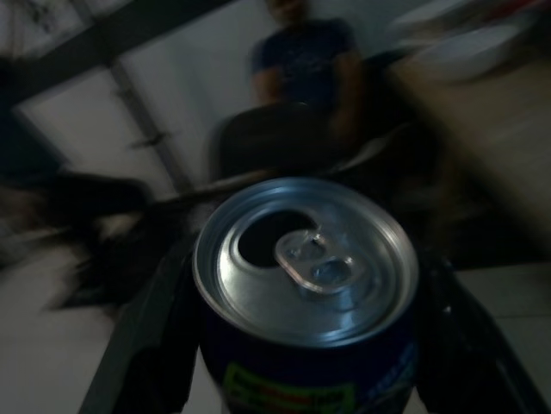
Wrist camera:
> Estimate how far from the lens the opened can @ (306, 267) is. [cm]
Approx. 7.2 centimeters.
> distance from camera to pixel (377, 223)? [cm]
Approx. 8.2 centimeters.
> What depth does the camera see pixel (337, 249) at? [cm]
Approx. 7.6 centimeters.
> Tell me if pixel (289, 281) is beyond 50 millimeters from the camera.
Yes.
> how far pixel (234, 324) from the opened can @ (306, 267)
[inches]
Approx. 0.7 inches.
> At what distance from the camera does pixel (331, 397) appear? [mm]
Approx. 63 millimeters.
